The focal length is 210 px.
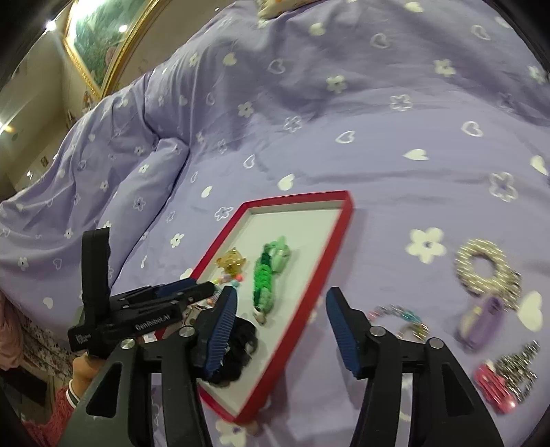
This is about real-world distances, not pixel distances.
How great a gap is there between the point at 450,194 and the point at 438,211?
0.109ft

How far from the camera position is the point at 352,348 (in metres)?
0.073

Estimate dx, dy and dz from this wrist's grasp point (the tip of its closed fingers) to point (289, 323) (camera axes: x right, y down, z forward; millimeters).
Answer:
(8, 39, 42)

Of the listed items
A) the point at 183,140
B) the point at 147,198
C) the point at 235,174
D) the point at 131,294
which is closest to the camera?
the point at 131,294

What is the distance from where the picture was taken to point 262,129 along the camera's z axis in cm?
46.8

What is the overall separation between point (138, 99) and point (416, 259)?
3.532ft

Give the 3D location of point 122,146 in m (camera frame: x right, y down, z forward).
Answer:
(-0.680, -0.386, 0.668)

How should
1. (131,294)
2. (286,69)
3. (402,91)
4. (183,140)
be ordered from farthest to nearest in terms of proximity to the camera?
(183,140) > (286,69) > (402,91) > (131,294)

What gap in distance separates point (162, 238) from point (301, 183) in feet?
1.290

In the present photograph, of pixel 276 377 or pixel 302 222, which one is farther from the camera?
pixel 302 222

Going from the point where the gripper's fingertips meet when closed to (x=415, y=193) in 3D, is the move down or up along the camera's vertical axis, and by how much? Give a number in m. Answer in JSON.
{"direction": "up", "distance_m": 0.088}

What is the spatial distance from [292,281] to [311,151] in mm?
263

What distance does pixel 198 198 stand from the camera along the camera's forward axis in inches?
21.09

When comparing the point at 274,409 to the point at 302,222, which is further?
the point at 302,222

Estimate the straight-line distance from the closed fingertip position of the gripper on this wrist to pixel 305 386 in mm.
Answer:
99

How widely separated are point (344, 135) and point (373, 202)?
0.174 m

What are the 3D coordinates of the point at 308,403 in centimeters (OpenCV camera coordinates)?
(2.4, 14.0, 13.6)

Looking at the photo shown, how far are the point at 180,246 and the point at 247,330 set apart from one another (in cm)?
30.4

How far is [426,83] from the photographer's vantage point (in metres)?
0.252

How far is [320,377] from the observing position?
150mm

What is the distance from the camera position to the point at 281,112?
1.433 feet

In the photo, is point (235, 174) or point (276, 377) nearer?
point (276, 377)

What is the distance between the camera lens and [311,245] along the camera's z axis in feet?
0.870

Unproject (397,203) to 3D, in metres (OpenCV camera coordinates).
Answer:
(0.145, -0.040, 0.229)

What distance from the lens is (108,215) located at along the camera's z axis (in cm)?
53.9

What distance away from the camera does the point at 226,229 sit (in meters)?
0.365

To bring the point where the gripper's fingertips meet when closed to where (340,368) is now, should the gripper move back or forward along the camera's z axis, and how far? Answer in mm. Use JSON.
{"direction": "forward", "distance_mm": 20}
